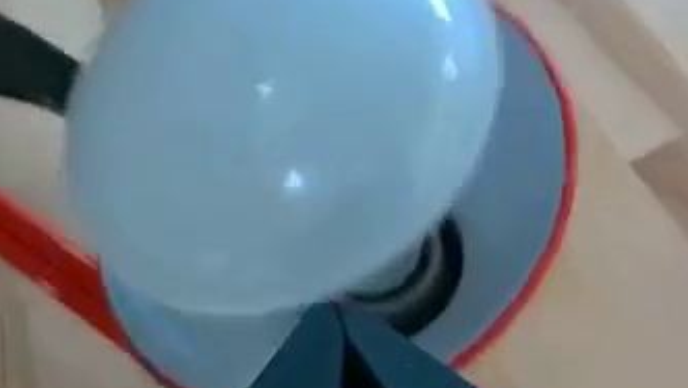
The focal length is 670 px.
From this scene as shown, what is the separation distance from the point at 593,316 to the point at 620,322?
0.010 metres

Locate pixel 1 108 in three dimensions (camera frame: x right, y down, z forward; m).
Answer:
(-0.176, -0.044, 0.335)

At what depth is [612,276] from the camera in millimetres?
276

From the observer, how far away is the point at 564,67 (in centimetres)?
31.9

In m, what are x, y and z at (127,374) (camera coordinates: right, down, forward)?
(-0.091, 0.075, 0.272)

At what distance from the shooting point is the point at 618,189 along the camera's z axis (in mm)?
292

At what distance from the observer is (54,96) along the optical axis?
0.530 feet

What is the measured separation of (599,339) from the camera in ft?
0.872

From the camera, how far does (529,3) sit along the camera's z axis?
1.102 feet

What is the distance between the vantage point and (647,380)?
0.846 ft

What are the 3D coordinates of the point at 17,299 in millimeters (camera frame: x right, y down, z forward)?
(-146, 47, 289)

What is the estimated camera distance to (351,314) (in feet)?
0.334

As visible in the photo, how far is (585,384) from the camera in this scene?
25.9 cm
